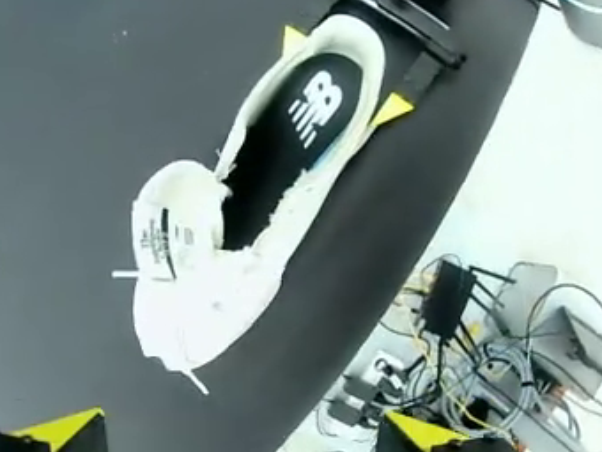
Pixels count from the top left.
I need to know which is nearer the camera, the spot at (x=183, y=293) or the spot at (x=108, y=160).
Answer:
the spot at (x=183, y=293)
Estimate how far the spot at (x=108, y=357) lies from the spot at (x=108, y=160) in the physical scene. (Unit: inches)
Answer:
7.4in
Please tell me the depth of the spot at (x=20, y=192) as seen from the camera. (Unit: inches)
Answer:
11.9in
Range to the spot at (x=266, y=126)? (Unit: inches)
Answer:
11.2in
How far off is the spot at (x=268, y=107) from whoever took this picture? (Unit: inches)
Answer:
11.1in
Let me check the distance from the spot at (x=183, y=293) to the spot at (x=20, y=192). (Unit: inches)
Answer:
9.0in
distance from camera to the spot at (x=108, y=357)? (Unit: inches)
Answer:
12.0in
